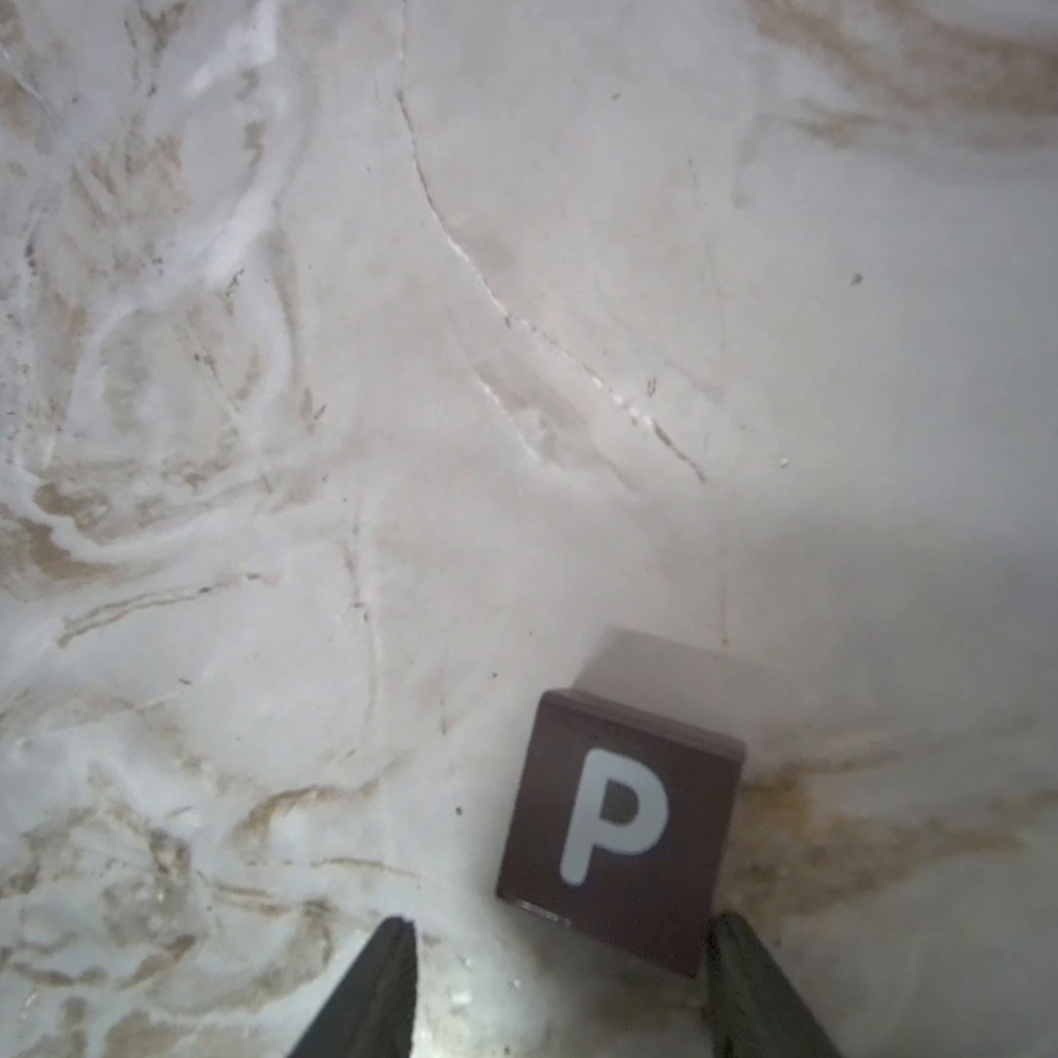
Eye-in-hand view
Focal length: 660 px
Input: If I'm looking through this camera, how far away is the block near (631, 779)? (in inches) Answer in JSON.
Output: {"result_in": 3.6}
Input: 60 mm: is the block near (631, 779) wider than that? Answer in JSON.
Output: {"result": false}
